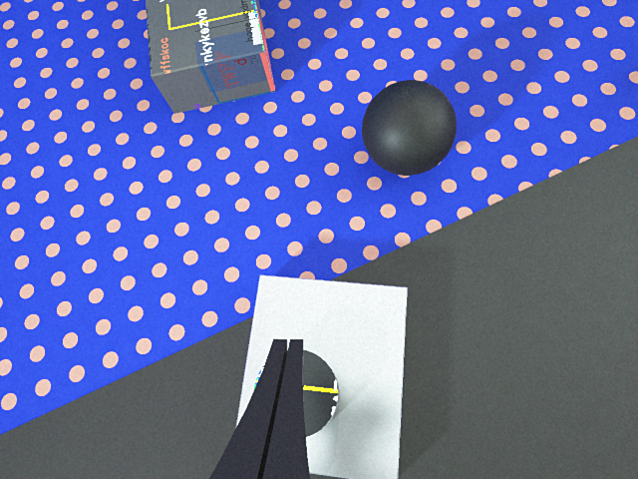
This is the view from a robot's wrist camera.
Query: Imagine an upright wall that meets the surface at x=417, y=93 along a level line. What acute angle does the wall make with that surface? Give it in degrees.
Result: ~77 deg
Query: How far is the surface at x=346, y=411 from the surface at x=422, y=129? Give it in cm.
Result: ~11.8 cm
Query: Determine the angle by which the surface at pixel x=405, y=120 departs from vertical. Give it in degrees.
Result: ~66 deg
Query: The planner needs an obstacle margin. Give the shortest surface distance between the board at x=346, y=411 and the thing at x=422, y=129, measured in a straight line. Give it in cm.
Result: ~5.2 cm
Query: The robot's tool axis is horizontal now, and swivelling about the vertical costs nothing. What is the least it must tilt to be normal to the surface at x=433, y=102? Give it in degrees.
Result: ~66 deg
